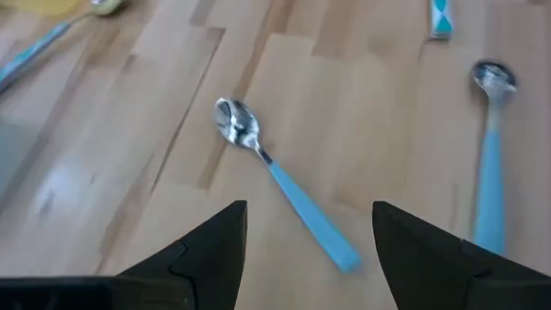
| estimated depth of pixel 474,218 (m) | 0.190 |
| true distance pixel 140,58 to the light-blue handle near 282,180 (m) | 0.189 |
| depth to pixel 277,22 (m) | 0.286 |
| pixel 191,223 camera range (m) | 0.219 |
| closer one (the light-blue handle near 282,180, pixel 44,14) | light-blue handle near 282,180 |
